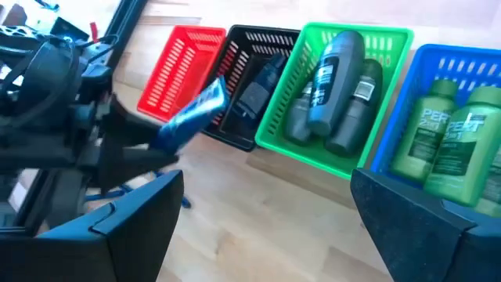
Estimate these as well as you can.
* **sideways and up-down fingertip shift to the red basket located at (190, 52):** 113 mm to the left, then 46 mm up.
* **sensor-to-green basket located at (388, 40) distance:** 252 mm.
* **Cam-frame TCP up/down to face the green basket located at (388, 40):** Up.
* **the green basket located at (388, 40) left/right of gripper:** Right.
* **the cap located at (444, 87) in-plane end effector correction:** 171 mm to the right, then 20 mm up.
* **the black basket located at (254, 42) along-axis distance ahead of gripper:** 294 mm.
